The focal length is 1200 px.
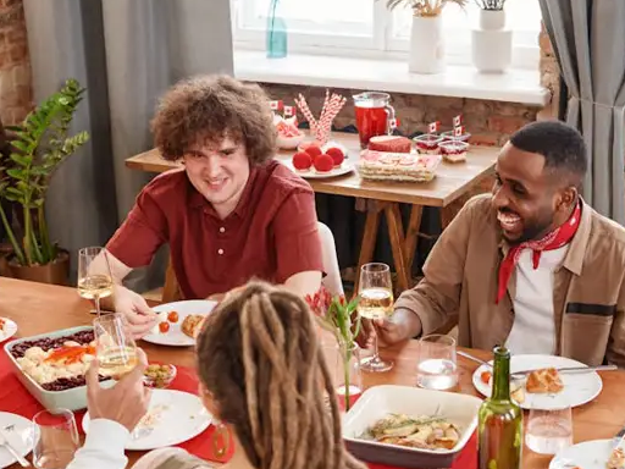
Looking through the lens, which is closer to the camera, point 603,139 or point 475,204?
point 475,204

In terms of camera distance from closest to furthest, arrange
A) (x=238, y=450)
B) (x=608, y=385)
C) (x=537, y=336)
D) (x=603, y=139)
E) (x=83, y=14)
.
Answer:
(x=238, y=450) < (x=608, y=385) < (x=537, y=336) < (x=603, y=139) < (x=83, y=14)

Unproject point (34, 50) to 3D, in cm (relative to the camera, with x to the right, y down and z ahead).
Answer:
(-102, -68, 450)

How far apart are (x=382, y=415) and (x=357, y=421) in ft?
0.16

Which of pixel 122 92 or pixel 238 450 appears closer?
pixel 238 450

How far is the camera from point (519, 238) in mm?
2491

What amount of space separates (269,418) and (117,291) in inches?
46.1

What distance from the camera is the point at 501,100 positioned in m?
4.07

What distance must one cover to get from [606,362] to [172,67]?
2.50 m

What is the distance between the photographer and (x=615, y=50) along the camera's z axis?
12.2ft

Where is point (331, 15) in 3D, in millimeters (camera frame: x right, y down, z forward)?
(74, -849, 4654)

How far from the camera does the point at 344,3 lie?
181 inches

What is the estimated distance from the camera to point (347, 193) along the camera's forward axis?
3.70m

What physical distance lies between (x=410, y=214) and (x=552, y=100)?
614 mm

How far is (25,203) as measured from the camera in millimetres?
4400

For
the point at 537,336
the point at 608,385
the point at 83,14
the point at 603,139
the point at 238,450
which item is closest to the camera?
the point at 238,450

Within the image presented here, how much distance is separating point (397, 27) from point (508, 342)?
220 cm

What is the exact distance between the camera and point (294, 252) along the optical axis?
2708 mm

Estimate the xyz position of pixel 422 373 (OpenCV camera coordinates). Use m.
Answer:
(0.20, 0.25, 2.17)

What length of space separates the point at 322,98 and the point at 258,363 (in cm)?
319

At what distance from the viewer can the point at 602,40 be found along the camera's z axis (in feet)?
12.2

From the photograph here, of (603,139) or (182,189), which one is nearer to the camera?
(182,189)

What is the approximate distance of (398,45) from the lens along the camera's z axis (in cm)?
453
